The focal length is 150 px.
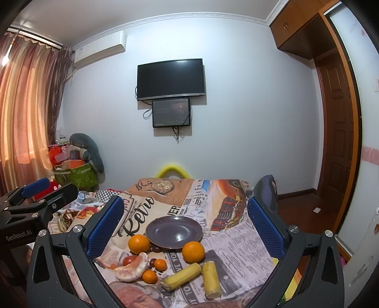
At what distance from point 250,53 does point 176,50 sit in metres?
0.887

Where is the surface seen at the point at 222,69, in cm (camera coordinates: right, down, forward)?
(41.2, -96.0, 137.8)

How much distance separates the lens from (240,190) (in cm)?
73.6

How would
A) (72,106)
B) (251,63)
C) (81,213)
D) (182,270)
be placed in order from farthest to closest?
(72,106) → (251,63) → (81,213) → (182,270)

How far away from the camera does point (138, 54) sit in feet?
4.560

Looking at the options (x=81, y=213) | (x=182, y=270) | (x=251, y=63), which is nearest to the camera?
(x=182, y=270)

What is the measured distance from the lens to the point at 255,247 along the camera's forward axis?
0.353 m

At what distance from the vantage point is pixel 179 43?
1.340 meters

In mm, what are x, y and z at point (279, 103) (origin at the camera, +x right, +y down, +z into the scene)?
(1122, -635, 1397)

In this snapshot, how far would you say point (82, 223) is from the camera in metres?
0.433

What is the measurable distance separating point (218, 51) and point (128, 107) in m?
1.239

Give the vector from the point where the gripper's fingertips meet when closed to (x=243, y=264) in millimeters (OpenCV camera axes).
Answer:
(157, 255, 168)

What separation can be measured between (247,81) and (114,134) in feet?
5.425

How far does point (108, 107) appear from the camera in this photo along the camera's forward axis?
1522mm

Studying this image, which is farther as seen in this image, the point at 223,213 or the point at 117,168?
the point at 117,168

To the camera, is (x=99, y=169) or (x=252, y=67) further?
(x=99, y=169)

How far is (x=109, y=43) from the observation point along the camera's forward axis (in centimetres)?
122.5

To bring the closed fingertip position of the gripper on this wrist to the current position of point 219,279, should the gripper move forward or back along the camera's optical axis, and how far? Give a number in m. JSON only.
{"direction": "forward", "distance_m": 0.132}

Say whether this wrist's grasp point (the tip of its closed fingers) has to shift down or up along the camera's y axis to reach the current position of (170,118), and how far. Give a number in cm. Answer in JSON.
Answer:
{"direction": "up", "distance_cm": 41.9}

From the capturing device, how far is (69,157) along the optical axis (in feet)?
4.249

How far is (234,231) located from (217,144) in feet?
3.842

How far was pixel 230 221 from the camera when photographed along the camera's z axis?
1.660 ft

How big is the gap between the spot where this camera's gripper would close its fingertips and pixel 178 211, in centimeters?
52.4

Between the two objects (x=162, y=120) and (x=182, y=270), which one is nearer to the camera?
(x=182, y=270)

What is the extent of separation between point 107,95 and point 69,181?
1092mm

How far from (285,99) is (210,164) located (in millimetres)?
1235

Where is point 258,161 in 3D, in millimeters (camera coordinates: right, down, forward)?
(842, 56, 1537)
